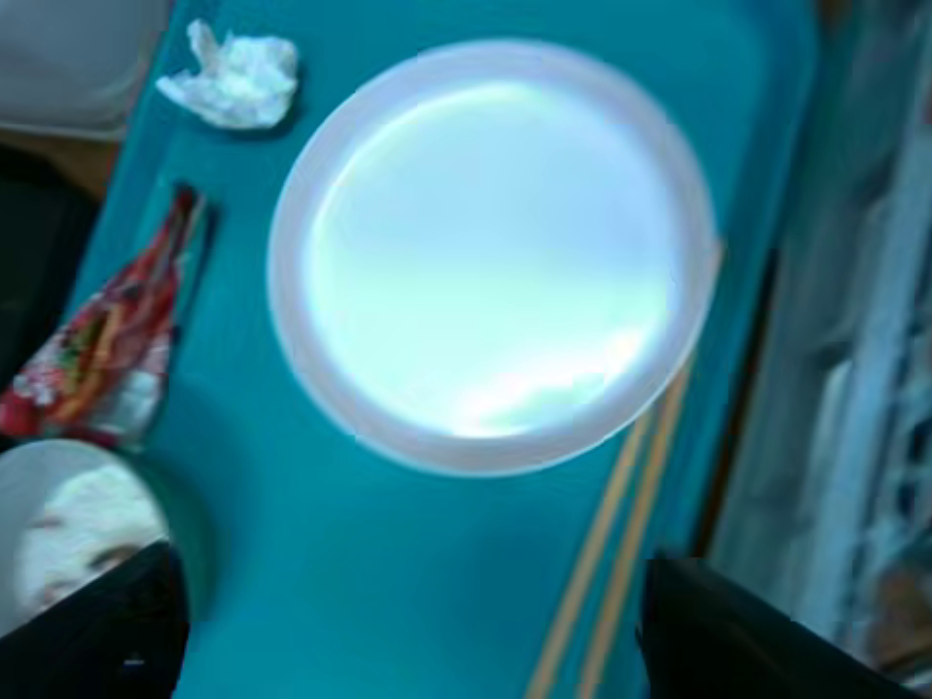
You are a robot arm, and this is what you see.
Where along the depth axis is the plate, counting from the camera (m)? 0.284
Is the plate more than 0.4 m in width? Yes or no? no
